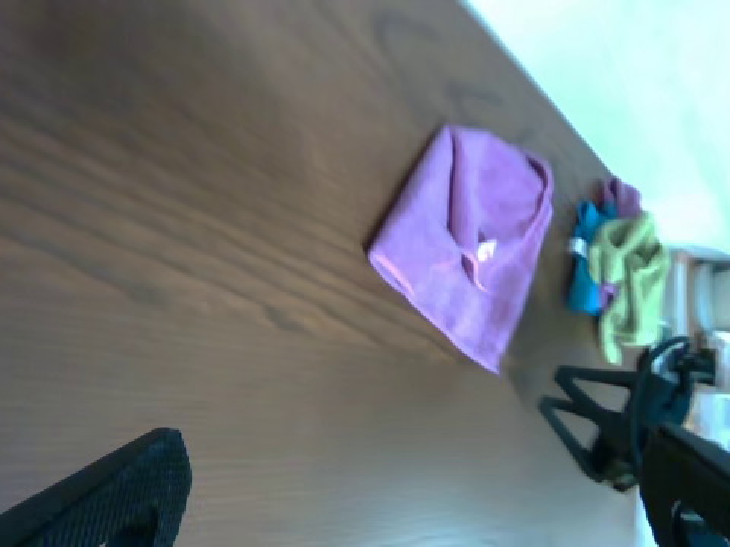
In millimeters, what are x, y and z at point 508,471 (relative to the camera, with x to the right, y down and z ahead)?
(151, 209, 507)

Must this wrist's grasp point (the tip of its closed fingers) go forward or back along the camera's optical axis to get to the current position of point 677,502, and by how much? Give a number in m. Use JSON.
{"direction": "back", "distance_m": 0.024}

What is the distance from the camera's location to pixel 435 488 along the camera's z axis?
1.364ft

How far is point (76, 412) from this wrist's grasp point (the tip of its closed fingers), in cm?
19.4

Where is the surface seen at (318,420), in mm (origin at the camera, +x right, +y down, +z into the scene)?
(-30, 97, 329)

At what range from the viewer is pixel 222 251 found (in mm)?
284

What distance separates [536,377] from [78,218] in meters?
0.485

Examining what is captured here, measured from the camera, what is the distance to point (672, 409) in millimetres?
368

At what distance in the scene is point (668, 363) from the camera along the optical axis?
1.334ft

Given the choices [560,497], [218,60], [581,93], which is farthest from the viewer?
[581,93]

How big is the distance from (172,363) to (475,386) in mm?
296

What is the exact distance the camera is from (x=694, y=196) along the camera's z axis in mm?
893

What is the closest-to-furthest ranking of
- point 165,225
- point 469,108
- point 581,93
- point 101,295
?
1. point 101,295
2. point 165,225
3. point 469,108
4. point 581,93

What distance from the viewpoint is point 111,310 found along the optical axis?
24.2 centimetres

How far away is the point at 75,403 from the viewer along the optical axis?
230 mm

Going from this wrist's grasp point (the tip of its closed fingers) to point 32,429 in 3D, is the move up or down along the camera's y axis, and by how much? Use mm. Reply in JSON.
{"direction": "down", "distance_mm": 32}

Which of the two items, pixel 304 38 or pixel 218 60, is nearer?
pixel 218 60

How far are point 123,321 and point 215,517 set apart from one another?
119mm

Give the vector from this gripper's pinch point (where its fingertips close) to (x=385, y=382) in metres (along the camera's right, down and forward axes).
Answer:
(0.009, 0.049, 0.282)

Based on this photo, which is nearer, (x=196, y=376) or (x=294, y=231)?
(x=196, y=376)

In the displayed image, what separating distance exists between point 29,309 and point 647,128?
2.545 ft

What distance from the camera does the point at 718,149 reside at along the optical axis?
0.732 metres

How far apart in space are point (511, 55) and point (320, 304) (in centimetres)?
39.6

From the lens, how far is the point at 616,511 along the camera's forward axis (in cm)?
75.2

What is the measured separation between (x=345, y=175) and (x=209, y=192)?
0.107 metres

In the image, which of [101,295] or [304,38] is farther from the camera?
[304,38]

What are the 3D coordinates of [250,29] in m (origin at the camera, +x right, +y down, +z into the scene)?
(-0.068, -0.147, 0.302)
